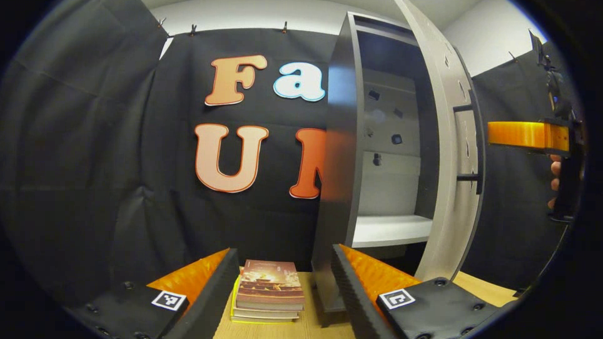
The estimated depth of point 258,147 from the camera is 72.3 cm.
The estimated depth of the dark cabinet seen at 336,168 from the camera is 47.8 cm.
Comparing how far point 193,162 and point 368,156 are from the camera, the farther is point 193,162.
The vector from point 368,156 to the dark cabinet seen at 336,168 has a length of 19.0 cm.
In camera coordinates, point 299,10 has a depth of 94.2 cm.
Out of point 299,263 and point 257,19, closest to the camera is point 299,263.
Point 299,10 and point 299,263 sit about 165.7 cm from each other.
